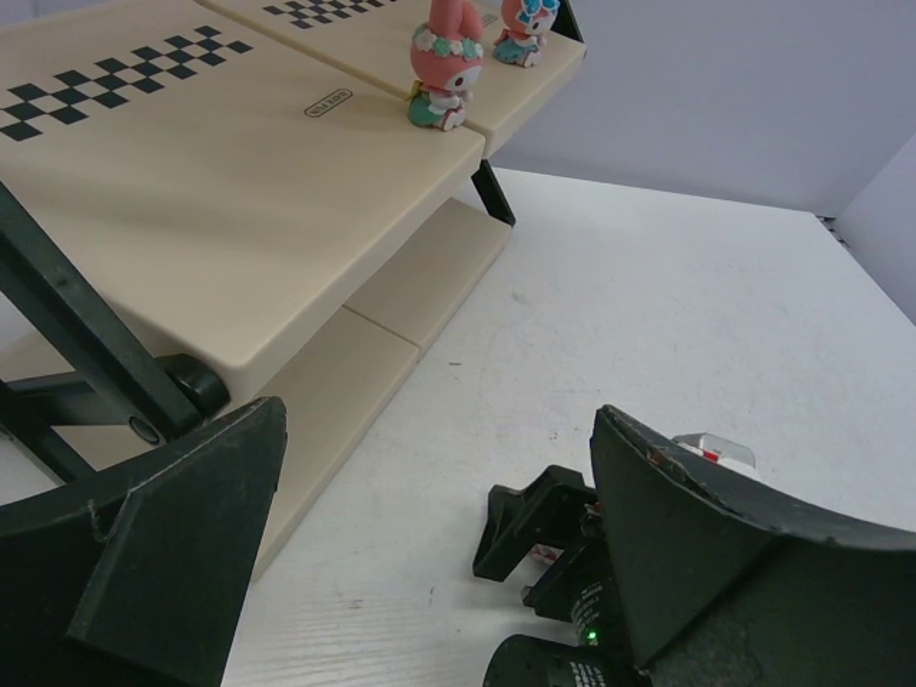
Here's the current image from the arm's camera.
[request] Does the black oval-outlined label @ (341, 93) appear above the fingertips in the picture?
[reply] yes
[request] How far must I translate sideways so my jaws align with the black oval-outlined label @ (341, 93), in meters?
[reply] left 0.068 meters
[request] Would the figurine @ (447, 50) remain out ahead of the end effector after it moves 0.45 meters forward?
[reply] no
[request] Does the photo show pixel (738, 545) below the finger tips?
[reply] yes
